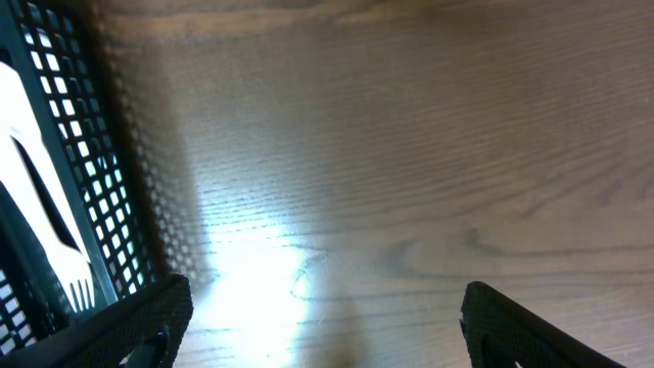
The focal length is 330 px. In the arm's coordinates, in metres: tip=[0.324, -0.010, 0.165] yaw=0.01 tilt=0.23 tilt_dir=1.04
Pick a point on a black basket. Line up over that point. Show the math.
Black basket: at (46, 45)
Going straight down, the gripper lands at: (299, 174)
Offset right in the picture ≈ -0.135 m
Offset up in the picture ≈ 0.084 m
Picture right, in the arm's axes = (cos(yaw), sin(yaw)) = (cos(0.01), sin(0.01)) = (1.000, 0.010)
Picture up, in the arm's axes = (-sin(yaw), cos(yaw)) = (-0.010, 1.000)
Move = offset right × picture right + offset up × picture up = -0.135 × (1.000, 0.010) + 0.084 × (-0.010, 1.000) = (-0.136, 0.083) m
New position = tip + move = (0.324, -0.010) + (-0.136, 0.083) = (0.188, 0.073) m
Distance to move = √((-0.136)² + 0.083²) = 0.159 m
Lined up already (within 0.02 m)? 0.159 ≥ 0.02, so no
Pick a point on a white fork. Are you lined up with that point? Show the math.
White fork: at (68, 261)
Going straight down, the gripper lands at: (299, 174)
Offset right in the picture ≈ -0.180 m
Offset up in the picture ≈ -0.064 m
Picture right, in the arm's axes = (cos(yaw), sin(yaw)) = (cos(0.01), sin(0.01)) = (1.000, 0.010)
Picture up, in the arm's axes = (-sin(yaw), cos(yaw)) = (-0.010, 1.000)
Move = offset right × picture right + offset up × picture up = -0.180 × (1.000, 0.010) + (-0.064) × (-0.010, 1.000) = (-0.179, -0.066) m
New position = tip + move = (0.324, -0.010) + (-0.179, -0.066) = (0.145, -0.076) m
Distance to move = √((-0.179)² + (-0.066)²) = 0.191 m
Lined up (within 0.02 m)? 0.191 ≥ 0.02, so no
